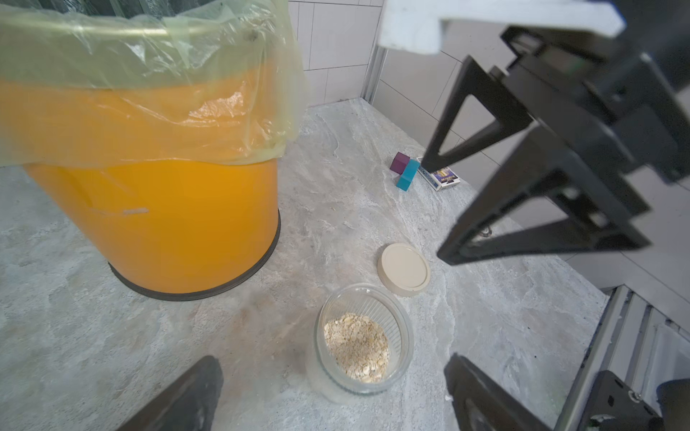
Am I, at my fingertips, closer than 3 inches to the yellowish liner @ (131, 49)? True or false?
false
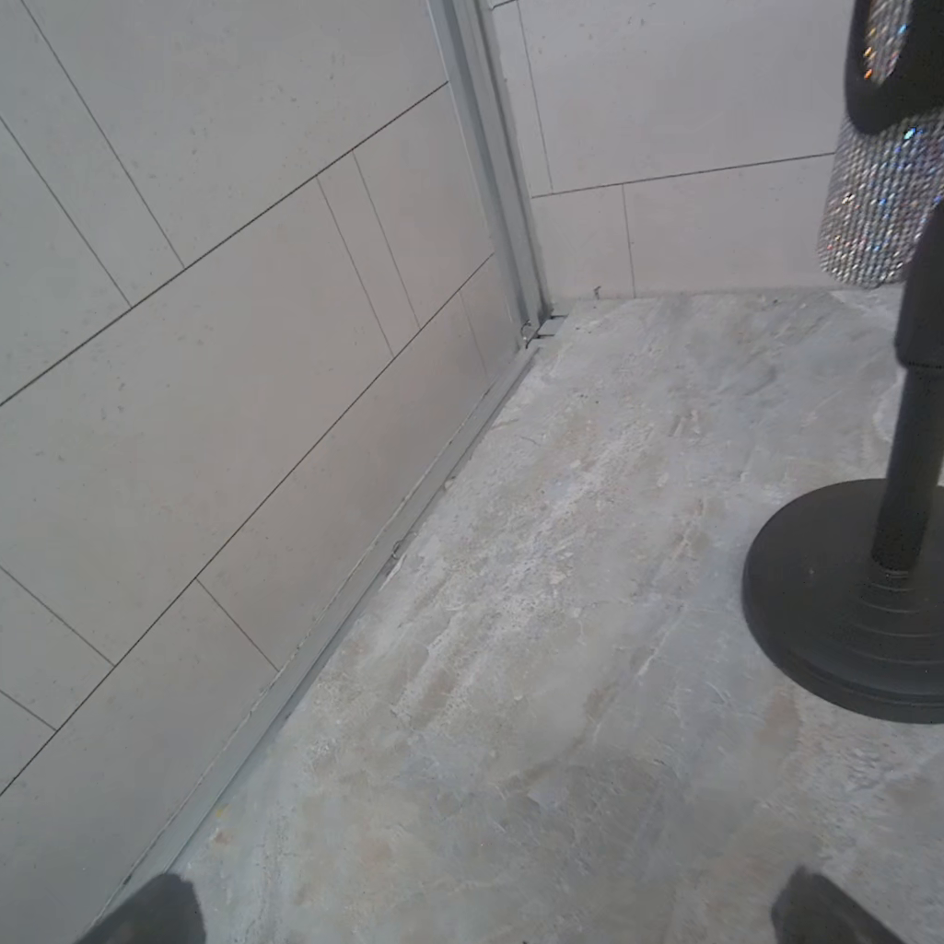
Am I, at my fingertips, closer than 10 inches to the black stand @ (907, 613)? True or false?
true
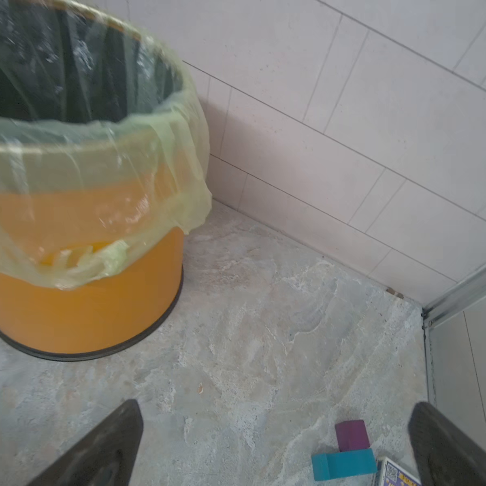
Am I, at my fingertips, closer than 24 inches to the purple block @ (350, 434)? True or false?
true
